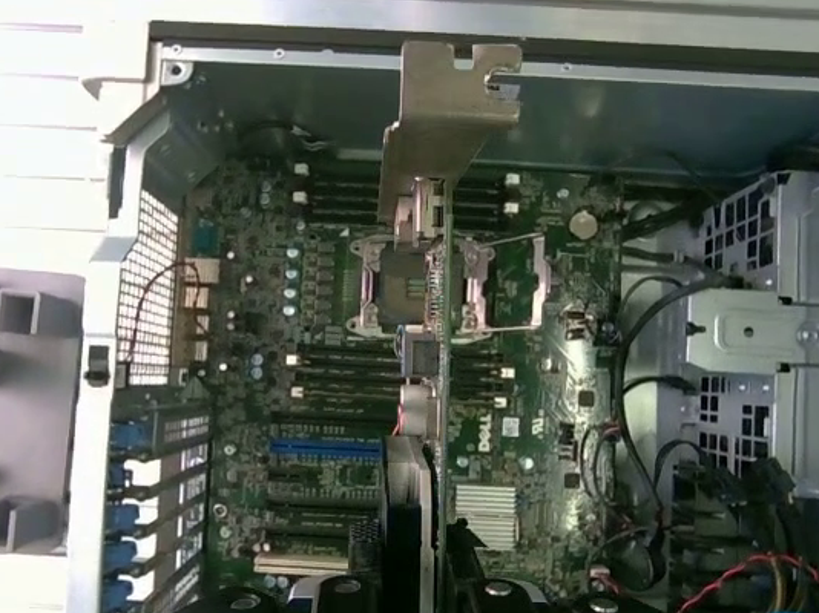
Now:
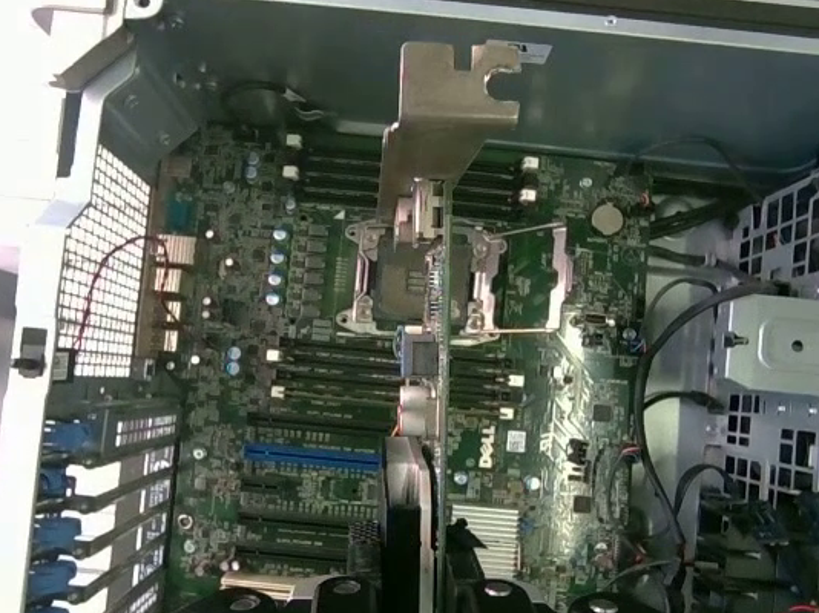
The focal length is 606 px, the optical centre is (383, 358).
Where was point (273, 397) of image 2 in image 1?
[293, 397]
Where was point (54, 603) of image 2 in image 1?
[119, 577]
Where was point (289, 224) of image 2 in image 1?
[300, 243]
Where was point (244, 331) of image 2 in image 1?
[265, 340]
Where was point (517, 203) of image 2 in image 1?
[502, 214]
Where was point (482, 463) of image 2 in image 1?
[481, 447]
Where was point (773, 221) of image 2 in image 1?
[730, 221]
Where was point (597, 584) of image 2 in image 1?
[588, 551]
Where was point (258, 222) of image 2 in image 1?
[273, 243]
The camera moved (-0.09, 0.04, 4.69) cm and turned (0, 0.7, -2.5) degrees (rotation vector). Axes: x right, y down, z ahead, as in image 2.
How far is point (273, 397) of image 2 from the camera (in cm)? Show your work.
In image 1: (293, 397)
Lens distortion: small
Corrected for the turn = (293, 397) rotated by (0, -0.7, 2.5) degrees = (284, 393)
Disparity in x = 284 - 273 = 11 px
Pixels from centre = 284 - 383 = -99 px
Depth = (focal length × move right - pixels from centre × move ahead) / disparity = (606 × (-0.09) - (-99) × 4.69) / 11 = (-54.54 - (-464.31)) / 11 = 409.77 / 11 = 37.3 cm
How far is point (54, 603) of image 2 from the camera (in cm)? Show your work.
In image 1: (119, 577)
Lens distortion: small
Corrected for the turn = (119, 577) rotated by (0, -0.7, 2.5) degrees = (101, 566)
Disparity in x = 101 - 54 = 47 px
Pixels from centre = 101 - 383 = -282 px
Depth = (focal length × move right - pixels from centre × move ahead) / disparity = (606 × (-0.09) - (-282) × 4.69) / 47 = (-54.54 - (-1322.58)) / 47 = 1268.04 / 47 = 27.0 cm
